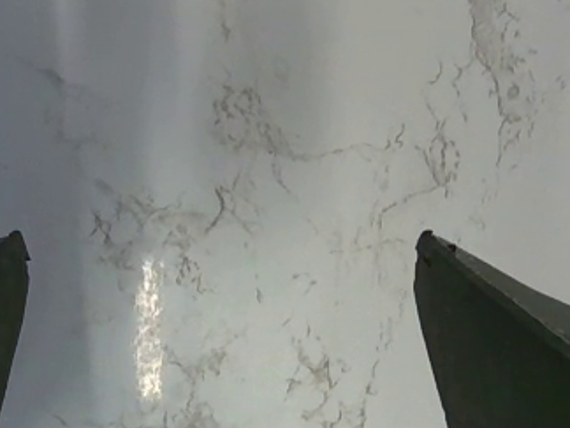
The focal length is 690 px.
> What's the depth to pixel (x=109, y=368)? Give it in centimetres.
roughly 20.9 centimetres
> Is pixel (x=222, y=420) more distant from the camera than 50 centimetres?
no
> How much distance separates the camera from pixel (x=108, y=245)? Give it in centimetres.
roughly 19.8 centimetres
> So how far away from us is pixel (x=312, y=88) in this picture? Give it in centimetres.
roughly 20.4 centimetres
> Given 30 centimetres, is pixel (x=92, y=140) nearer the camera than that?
yes
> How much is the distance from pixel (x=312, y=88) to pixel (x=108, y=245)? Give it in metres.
roughly 0.076 metres
